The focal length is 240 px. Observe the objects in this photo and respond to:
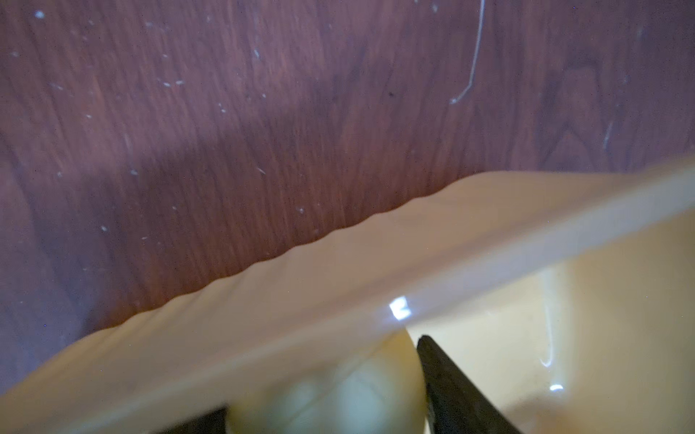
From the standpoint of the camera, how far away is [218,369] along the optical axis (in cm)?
6.9

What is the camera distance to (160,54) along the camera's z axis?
0.252 feet

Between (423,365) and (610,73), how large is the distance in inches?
5.04

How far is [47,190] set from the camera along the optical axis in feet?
0.269

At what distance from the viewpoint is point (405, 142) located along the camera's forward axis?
9.3 centimetres

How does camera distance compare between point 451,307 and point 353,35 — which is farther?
point 451,307

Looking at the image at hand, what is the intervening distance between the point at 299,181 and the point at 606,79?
127 millimetres

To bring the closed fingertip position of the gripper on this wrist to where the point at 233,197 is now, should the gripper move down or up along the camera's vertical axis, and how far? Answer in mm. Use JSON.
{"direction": "up", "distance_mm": 56}

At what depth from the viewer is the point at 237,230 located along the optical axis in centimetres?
9.3

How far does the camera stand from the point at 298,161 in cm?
9.0

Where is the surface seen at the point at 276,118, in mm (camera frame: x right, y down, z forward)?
(-21, -31, 86)

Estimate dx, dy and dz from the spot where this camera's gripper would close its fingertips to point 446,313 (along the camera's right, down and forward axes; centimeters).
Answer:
(5.0, -0.8, 1.6)

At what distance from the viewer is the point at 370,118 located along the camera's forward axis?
8.9 cm

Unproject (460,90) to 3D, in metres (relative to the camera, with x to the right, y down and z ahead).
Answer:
(0.046, -0.043, 0.090)

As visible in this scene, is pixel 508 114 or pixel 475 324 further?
pixel 475 324

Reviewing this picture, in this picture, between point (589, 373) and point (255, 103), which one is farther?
point (589, 373)

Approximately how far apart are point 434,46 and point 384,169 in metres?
0.043

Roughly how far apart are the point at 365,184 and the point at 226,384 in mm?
75

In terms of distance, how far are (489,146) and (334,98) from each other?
64mm

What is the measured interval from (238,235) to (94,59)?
6.7 cm

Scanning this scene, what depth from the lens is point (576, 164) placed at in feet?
0.338

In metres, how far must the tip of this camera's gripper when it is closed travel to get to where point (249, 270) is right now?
0.046

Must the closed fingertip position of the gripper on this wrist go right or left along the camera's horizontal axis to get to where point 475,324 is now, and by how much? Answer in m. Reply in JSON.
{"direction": "right", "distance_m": 0.065}

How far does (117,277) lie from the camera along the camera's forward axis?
0.092m

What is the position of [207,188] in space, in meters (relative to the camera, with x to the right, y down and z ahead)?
(-0.047, -0.008, 0.088)
